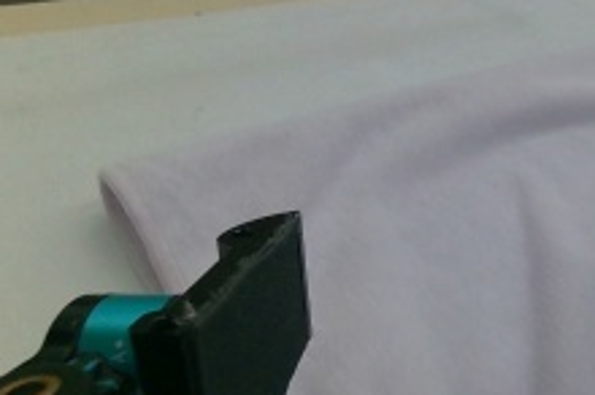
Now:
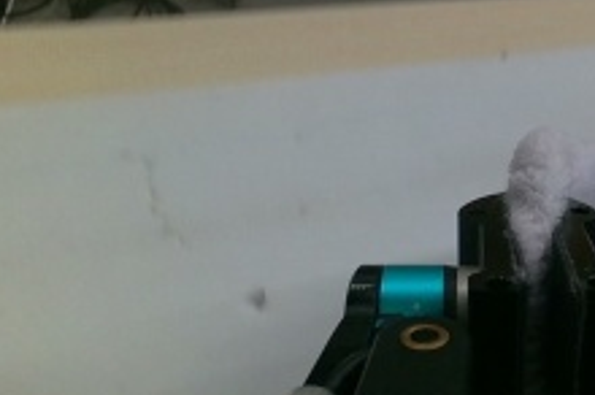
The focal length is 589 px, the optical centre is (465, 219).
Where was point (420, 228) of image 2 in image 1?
[116, 112]
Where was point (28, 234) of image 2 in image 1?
out of view
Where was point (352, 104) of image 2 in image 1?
[66, 47]
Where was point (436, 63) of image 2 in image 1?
[140, 20]
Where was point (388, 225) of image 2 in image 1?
[90, 112]
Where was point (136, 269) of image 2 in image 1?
out of view
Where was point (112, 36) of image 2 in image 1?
out of view
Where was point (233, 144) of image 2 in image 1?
out of view
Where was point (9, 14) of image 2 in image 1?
out of view
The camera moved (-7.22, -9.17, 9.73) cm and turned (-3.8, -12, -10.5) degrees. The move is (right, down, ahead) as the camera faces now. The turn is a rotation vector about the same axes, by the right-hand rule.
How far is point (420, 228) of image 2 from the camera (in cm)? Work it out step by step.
In image 1: (116, 112)
Lens distortion: small
With the camera's turn undone = (116, 112) rotated by (3.8, 12, 10.5) degrees = (287, 36)
Parallax in y = 36 − 228 = -192 px
Pixels from centre = 36 − 219 = -183 px
Depth = (focal length × move down − pixels from centre × move ahead) ÷ parallax = (589 × (-9.17) − (-183) × 9.73) ÷ (-192) = (-5401.13 − (-1780.59)) ÷ (-192) = -3620.54 ÷ (-192) = 18.9 cm
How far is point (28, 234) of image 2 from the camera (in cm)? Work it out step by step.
In image 1: out of view, so can't triangulate
Depth by eye ≈ 16.0 cm
